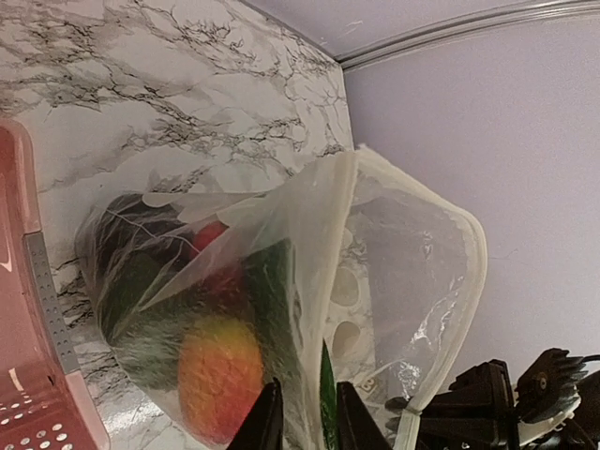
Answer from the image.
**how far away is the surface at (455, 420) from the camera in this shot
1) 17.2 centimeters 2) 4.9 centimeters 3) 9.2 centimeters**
1) 17.2 centimeters

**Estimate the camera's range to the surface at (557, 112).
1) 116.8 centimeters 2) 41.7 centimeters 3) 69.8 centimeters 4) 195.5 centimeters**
2) 41.7 centimeters

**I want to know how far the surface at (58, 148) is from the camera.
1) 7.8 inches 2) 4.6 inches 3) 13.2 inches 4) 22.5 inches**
1) 7.8 inches

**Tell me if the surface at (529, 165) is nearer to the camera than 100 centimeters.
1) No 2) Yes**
2) Yes

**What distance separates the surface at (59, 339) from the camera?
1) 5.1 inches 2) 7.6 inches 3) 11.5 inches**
1) 5.1 inches

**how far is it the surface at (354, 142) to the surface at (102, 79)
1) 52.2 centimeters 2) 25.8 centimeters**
1) 52.2 centimeters

